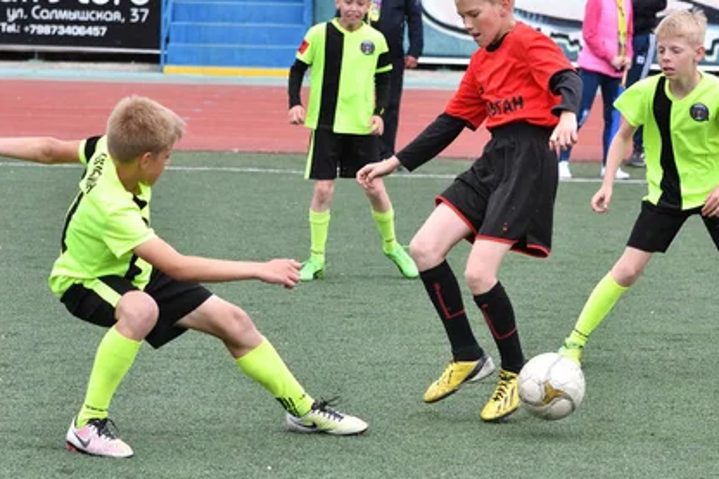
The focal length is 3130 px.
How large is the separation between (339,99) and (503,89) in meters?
6.60

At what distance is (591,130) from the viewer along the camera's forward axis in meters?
36.6

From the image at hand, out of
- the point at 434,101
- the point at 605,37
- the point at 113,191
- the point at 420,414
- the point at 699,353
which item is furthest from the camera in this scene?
the point at 434,101

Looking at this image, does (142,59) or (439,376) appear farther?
(142,59)

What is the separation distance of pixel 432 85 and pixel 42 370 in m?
28.8

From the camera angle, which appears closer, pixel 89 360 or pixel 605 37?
pixel 89 360

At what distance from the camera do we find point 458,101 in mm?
13219

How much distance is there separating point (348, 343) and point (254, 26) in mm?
29684

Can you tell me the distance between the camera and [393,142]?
2758 centimetres

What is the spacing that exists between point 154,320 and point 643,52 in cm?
1907

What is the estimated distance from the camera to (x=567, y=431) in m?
12.0

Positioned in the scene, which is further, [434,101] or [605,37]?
[434,101]

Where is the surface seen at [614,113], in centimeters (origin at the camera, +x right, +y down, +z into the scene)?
(236, -117, 2896)

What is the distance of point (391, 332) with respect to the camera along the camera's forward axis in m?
15.6

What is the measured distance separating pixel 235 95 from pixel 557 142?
27786mm

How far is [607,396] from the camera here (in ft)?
43.3

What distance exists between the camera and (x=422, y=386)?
1343cm

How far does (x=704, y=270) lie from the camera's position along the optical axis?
772 inches

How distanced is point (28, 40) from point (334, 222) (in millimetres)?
20869

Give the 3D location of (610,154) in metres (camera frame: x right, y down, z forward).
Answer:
(1.11, -0.37, 13.77)

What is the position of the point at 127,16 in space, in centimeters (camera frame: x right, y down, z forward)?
(-320, -307, 4310)

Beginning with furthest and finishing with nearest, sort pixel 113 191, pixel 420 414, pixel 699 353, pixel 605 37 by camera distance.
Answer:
pixel 605 37
pixel 699 353
pixel 420 414
pixel 113 191

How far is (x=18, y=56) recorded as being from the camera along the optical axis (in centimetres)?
4455
